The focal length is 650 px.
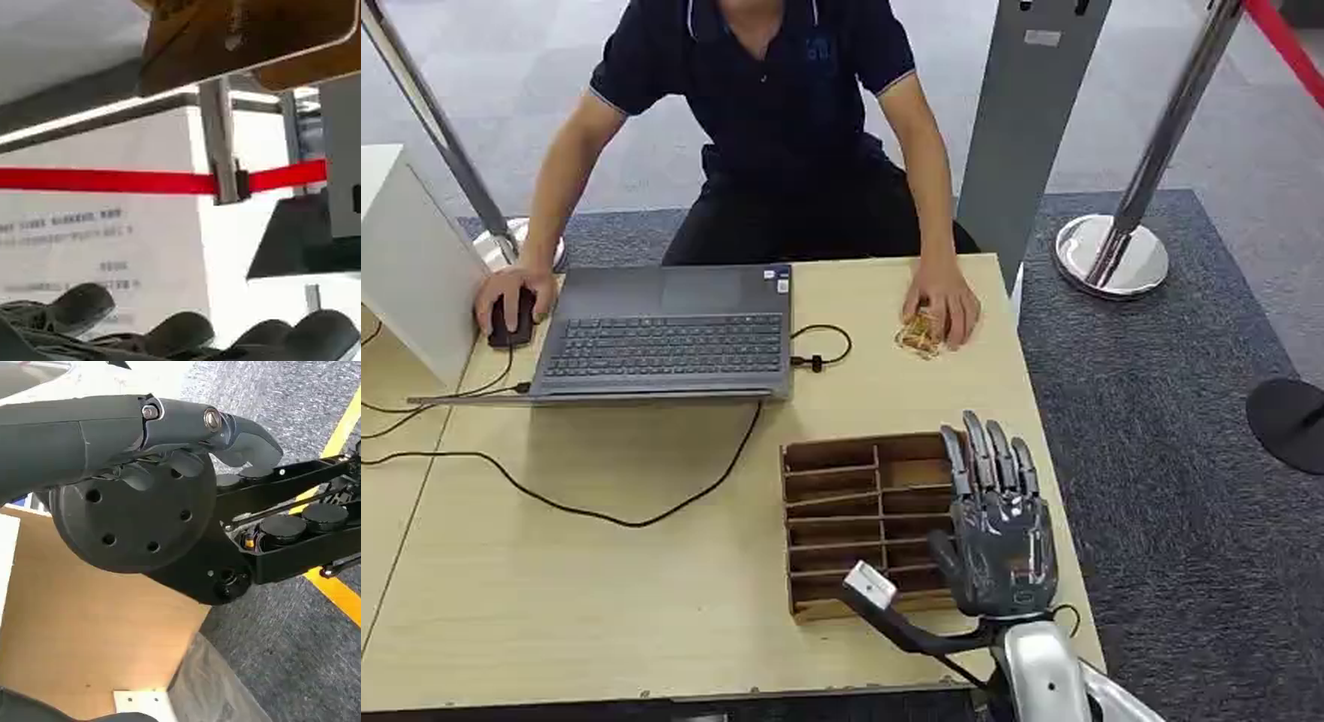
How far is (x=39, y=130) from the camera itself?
413.1 centimetres

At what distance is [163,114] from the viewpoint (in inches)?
135.11

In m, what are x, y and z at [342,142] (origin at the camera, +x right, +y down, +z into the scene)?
(0.278, -0.066, 1.108)

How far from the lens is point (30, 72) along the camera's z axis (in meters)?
3.684

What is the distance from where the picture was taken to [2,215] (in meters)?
4.356

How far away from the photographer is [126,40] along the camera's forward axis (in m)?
3.240

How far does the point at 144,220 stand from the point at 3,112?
4.910 feet

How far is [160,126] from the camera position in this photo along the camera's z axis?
3453 mm

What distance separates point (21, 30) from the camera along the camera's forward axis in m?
2.965

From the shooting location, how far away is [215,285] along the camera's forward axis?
335.3 centimetres

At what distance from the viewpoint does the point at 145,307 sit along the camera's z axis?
3.572 meters

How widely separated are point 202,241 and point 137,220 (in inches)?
17.41

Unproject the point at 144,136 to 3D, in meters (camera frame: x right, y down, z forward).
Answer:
(-0.199, -0.241, 3.527)

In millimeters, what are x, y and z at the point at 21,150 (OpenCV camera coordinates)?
(-1039, -201, 4220)
